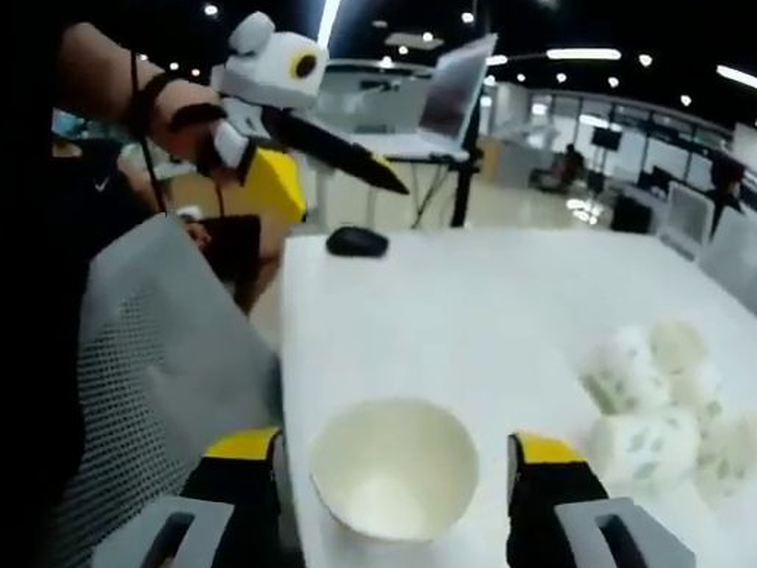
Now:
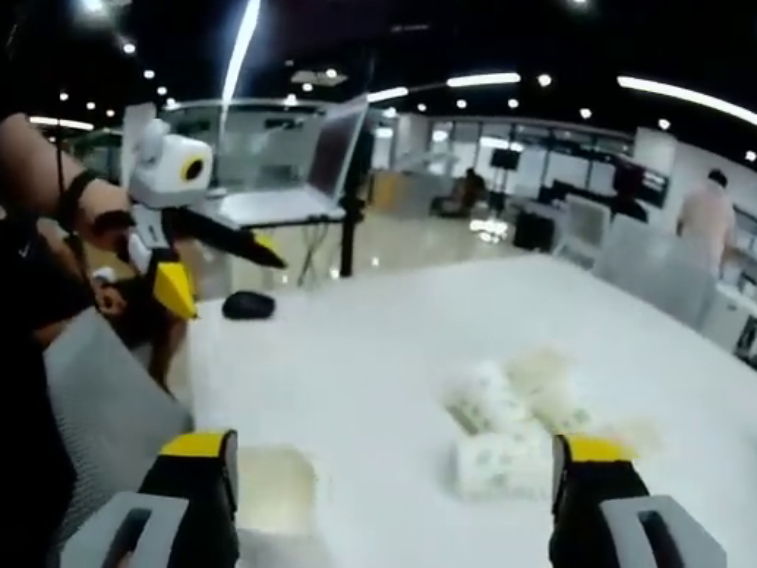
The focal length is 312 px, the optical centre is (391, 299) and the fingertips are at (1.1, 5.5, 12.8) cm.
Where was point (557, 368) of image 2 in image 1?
[697, 348]
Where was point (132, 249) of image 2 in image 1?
[221, 141]
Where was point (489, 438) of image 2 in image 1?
[639, 419]
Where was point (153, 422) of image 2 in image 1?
[229, 356]
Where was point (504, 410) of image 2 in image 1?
[650, 389]
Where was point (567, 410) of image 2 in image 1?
[703, 400]
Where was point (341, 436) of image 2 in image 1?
[469, 396]
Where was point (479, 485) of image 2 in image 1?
[628, 473]
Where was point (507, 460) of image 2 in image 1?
[658, 448]
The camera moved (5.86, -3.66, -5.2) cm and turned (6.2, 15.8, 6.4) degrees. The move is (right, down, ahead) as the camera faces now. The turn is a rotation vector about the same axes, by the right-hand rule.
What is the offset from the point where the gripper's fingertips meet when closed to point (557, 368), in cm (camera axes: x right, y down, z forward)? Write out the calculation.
In image 1: (697, 348)
Lens distortion: too large to triangulate
Depth ~ 32.1 cm
Right of the camera ~ 19.4 cm
Down from the camera ~ 8.0 cm
From the fingertips = (right, down, depth) - fingertips = (19.4, 8.0, 32.1) - (1.1, 5.5, 12.8) = (18.3, 2.5, 19.3) cm
Is that point where the fingertips would close? no
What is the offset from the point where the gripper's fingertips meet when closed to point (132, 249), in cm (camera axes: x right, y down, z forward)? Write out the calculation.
In image 1: (221, 141)
Lens distortion: too large to triangulate
Depth ~ 19.4 cm
Right of the camera ~ -21.9 cm
Down from the camera ~ -4.2 cm
From the fingertips = (right, down, depth) - fingertips = (-21.9, -4.2, 19.4) - (1.1, 5.5, 12.8) = (-23.0, -9.7, 6.6) cm
Is that point where the fingertips would close? no
